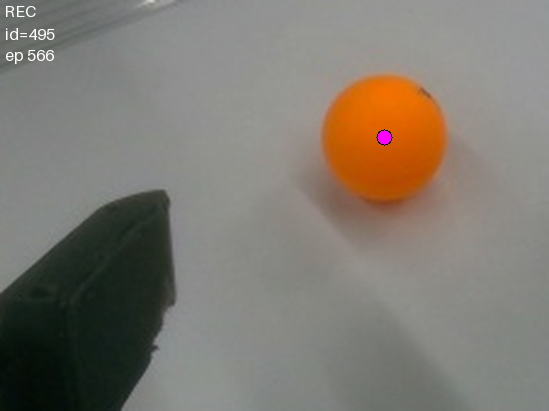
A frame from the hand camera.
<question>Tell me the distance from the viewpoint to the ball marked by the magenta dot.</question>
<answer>~15.8 centimeters.</answer>
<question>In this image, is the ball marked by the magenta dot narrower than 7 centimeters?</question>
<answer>Yes.</answer>
